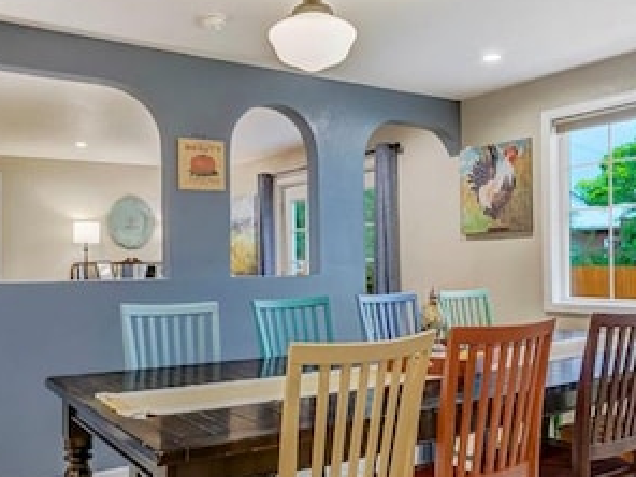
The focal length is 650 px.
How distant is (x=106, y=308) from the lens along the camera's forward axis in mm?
3394

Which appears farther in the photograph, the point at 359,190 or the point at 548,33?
the point at 359,190

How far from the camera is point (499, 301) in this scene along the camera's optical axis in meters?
4.62

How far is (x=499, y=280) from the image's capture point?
463 centimetres

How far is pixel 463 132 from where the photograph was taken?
4.93 metres

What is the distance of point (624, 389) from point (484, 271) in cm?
263

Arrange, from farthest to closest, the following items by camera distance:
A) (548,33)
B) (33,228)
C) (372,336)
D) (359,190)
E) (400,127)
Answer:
(33,228), (400,127), (359,190), (548,33), (372,336)

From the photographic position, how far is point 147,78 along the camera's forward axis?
3.60 m

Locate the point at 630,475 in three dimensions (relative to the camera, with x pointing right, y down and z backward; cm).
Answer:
(108, 82, -223)

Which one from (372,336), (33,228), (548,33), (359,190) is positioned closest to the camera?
(372,336)

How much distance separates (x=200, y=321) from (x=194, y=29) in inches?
59.4

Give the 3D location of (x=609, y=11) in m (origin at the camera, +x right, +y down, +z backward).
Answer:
(1.40, -1.08, -3.26)

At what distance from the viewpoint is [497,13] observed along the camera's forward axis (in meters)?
3.25

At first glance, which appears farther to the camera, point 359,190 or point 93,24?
point 359,190

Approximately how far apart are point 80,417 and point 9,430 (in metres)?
1.39

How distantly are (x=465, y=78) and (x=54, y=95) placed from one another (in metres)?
2.84

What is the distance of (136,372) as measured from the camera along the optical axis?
238cm

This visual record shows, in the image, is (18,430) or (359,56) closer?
(18,430)

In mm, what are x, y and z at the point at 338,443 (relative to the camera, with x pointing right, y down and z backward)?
(44, 462, -1433)

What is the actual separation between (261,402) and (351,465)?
0.48 m

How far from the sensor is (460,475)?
70.0 inches

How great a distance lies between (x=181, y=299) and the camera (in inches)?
141

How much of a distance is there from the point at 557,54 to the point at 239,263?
431 centimetres
